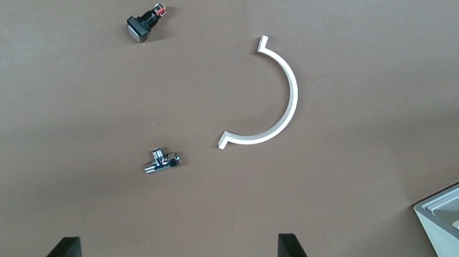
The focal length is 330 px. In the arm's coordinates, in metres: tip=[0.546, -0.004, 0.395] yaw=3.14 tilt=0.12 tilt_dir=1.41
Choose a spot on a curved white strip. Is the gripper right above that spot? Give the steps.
Curved white strip: at (227, 137)
Spot straight below the gripper: (200, 106)
Error right in the picture ≈ 0.044 m
Error up in the picture ≈ -0.050 m
Picture right, in the arm's axes = (cos(yaw), sin(yaw)) = (cos(3.14), sin(3.14)) = (-1.000, 0.002)
Picture up, in the arm's axes = (-sin(yaw), cos(yaw)) = (-0.002, -1.000)
Move = error right × picture right + error up × picture up = 0.044 × (-1.000, 0.002) + (-0.050) × (-0.002, -1.000) = (-0.044, 0.050) m
New position = tip + move = (0.546, -0.004) + (-0.044, 0.050) = (0.502, 0.046) m
Length of the move = √((-0.044)² + 0.050²) = 0.067 m
Lined up (within 0.02 m)? 0.067 ≥ 0.02, so no
